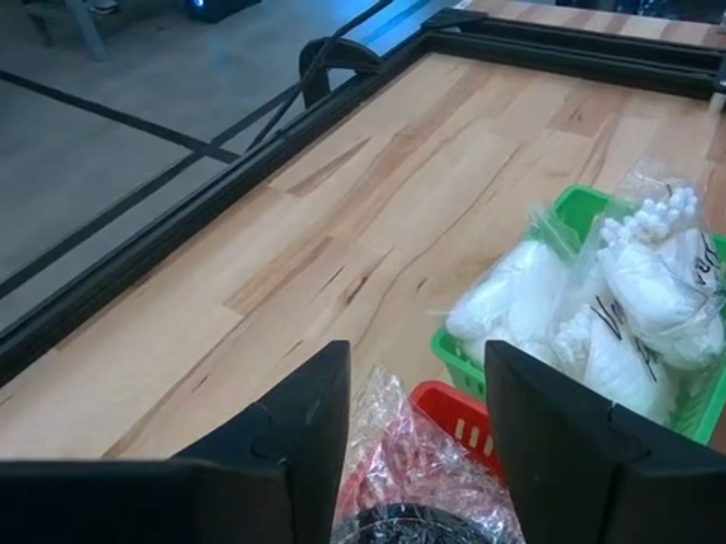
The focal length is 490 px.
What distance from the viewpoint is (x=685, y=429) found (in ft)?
0.637

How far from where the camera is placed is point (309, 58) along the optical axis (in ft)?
1.787

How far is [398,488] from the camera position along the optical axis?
0.188 metres

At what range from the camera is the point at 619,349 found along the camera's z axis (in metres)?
0.204

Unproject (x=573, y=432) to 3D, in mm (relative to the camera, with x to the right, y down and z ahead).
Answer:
(29, 22, 67)

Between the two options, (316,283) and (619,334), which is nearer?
(619,334)

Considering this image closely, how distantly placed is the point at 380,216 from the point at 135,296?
0.615 feet

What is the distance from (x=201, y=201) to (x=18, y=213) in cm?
201.3

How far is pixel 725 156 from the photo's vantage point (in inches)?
15.24

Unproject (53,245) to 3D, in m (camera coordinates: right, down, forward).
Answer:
(-1.123, -0.096, 1.809)

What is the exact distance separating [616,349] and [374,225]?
21.0 centimetres

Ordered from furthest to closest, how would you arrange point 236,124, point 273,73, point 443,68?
point 273,73 > point 236,124 > point 443,68

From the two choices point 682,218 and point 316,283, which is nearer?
point 682,218

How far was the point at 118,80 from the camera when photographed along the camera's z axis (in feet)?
8.996

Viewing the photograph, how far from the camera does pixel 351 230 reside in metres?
0.376

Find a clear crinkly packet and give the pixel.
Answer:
(413, 452)

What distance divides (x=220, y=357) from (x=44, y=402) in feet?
0.347

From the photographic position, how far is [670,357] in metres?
0.208
